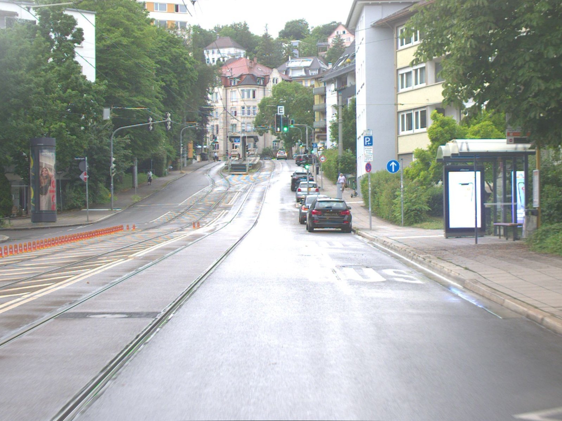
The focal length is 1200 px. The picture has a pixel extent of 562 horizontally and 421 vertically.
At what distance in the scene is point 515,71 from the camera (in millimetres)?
27303

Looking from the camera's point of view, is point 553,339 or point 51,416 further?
point 553,339

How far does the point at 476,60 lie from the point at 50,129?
4719 cm

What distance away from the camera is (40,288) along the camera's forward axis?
2018 centimetres

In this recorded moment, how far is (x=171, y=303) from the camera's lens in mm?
17130

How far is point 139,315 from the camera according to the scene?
15.7 m

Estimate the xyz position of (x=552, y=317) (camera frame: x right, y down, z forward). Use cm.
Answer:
(330, 129, 1466)

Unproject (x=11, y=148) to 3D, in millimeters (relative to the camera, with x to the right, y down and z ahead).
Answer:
(-15236, -3484, 67997)

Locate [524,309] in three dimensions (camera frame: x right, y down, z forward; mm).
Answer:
(3220, 1299, 15969)

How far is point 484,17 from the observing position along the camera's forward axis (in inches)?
1076

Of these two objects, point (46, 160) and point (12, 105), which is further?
point (46, 160)

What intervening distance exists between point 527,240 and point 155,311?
18.9m

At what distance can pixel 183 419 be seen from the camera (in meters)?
8.26

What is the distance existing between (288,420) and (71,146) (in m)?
69.4

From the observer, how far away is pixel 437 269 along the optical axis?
999 inches

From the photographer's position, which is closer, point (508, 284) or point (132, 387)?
point (132, 387)

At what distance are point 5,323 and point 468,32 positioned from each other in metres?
15.9

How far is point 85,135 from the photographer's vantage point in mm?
77091

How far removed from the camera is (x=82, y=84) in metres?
76.9

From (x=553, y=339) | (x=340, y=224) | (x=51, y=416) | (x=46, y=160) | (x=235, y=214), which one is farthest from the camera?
(x=235, y=214)

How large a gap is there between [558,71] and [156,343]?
54.5ft

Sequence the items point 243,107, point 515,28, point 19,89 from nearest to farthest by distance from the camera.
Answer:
point 515,28
point 243,107
point 19,89

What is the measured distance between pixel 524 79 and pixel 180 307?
13252mm
